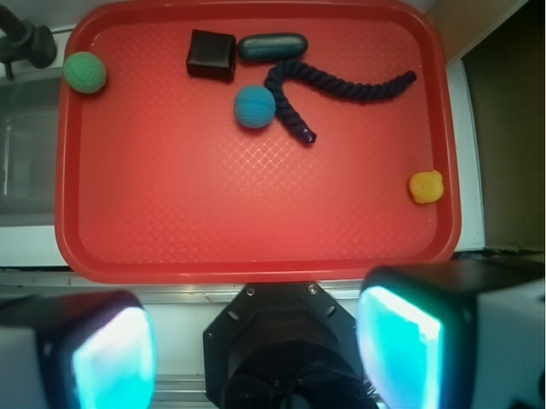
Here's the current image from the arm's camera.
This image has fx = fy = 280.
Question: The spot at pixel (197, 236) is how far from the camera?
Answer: The depth is 27.7 centimetres.

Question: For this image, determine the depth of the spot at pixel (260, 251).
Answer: Its depth is about 27.6 centimetres.

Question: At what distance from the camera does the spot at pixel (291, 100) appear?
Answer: I'd say 28.4 centimetres.

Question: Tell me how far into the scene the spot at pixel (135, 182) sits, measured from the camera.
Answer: The spot at pixel (135, 182) sits about 28.0 centimetres away.

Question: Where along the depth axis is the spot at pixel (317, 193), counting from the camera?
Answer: Looks like 27.9 centimetres.

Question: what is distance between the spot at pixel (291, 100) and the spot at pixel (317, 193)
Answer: It comes to 9.8 centimetres.

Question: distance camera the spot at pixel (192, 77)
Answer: I'd estimate 28.7 centimetres.

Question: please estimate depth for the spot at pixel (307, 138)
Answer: The camera is 26.9 centimetres from the spot at pixel (307, 138).

